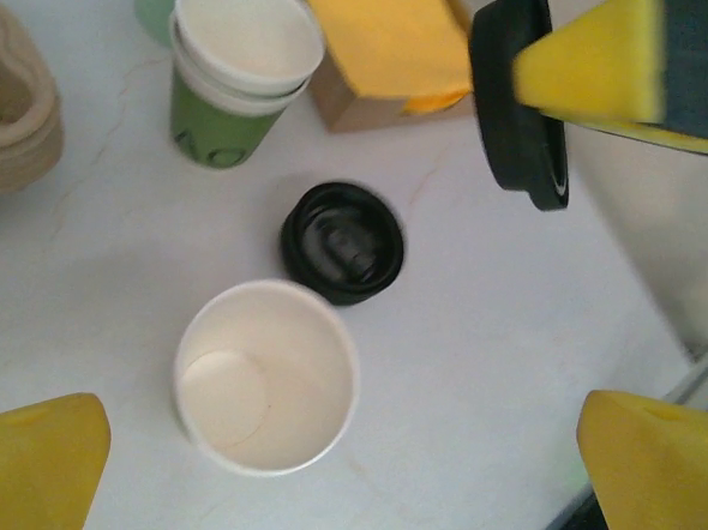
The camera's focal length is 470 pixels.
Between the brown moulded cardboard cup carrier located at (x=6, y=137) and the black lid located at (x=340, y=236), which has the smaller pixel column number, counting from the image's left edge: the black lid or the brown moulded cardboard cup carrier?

the brown moulded cardboard cup carrier

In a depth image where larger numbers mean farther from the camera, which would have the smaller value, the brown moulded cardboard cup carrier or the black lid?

the brown moulded cardboard cup carrier

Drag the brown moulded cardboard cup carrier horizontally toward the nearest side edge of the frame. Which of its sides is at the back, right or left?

right

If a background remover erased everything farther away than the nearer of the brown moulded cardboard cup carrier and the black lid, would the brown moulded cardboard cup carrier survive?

yes

